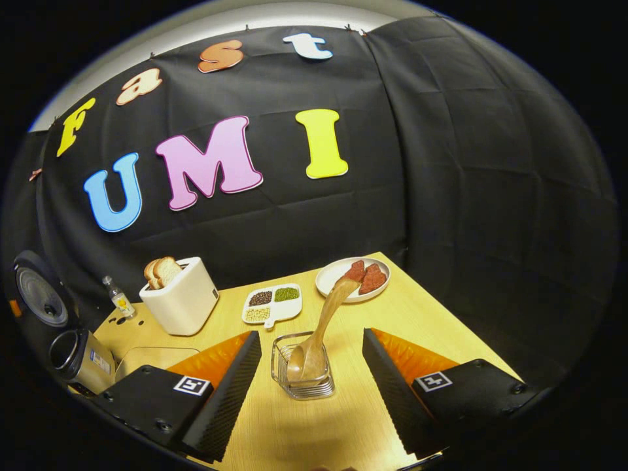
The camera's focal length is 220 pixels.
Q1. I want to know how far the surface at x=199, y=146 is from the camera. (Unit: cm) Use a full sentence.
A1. Relative to the camera, the surface at x=199, y=146 sits at a depth of 57.5 centimetres.

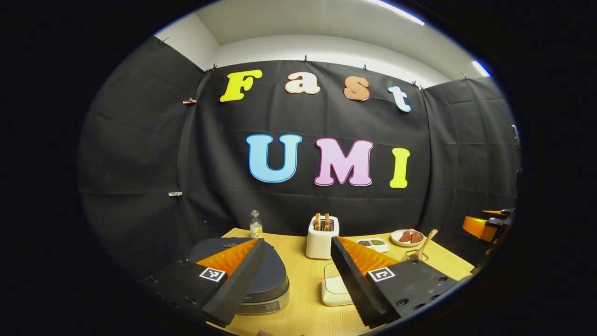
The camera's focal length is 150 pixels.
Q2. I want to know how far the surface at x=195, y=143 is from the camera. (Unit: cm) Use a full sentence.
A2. Relative to the camera, the surface at x=195, y=143 sits at a depth of 82.6 centimetres.

